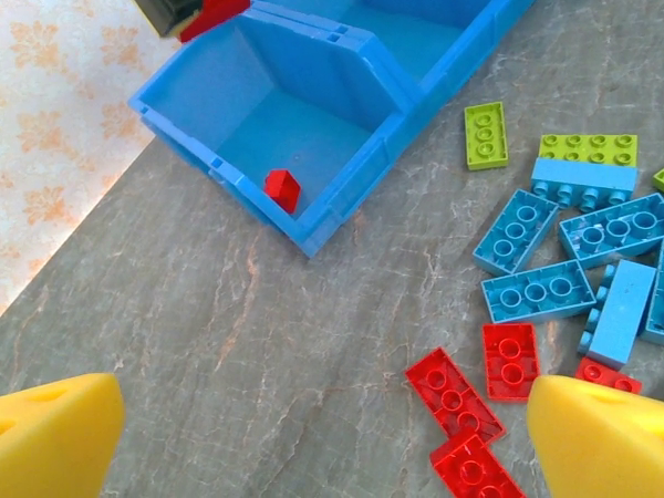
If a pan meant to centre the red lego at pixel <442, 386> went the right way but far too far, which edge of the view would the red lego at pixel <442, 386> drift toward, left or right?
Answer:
Left
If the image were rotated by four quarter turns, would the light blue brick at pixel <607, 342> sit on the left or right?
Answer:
Right
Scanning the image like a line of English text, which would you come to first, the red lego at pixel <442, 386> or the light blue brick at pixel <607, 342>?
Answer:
The red lego
